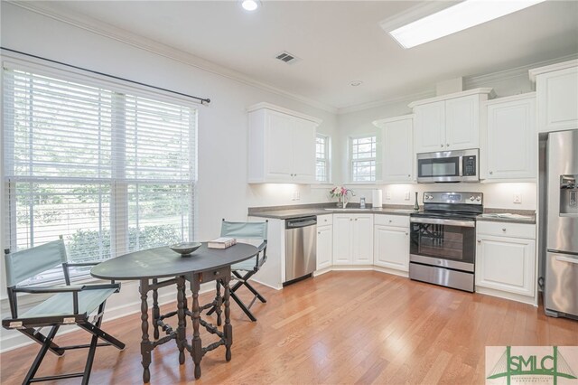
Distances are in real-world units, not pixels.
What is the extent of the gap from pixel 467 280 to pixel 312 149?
2665 mm

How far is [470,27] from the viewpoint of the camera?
255 cm

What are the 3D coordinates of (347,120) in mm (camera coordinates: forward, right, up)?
(5234, 1114, 1373)

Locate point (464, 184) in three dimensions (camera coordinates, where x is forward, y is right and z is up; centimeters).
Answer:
(383, 246, 11)

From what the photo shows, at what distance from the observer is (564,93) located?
8.77 ft

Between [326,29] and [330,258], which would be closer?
[326,29]

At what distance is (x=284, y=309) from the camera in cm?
284

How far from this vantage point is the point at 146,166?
284 cm

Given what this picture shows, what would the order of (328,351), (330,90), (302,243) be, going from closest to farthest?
(328,351) → (302,243) → (330,90)

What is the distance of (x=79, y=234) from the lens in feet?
8.00

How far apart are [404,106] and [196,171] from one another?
345 cm

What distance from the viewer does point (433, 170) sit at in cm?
375

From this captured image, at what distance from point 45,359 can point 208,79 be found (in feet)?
9.92

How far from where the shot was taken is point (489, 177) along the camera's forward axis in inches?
133

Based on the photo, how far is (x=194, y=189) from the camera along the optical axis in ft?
10.5

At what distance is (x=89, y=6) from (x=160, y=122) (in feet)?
3.51

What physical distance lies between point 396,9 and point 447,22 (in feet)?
1.83

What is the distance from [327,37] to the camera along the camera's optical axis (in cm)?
275

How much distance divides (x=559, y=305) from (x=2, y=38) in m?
5.33

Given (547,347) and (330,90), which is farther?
(330,90)

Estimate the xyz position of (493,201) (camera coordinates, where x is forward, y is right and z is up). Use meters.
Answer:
(3.61, 2.70, -0.11)

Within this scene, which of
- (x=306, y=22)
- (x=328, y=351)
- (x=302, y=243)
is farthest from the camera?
(x=302, y=243)

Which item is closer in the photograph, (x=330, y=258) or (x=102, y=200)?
(x=102, y=200)
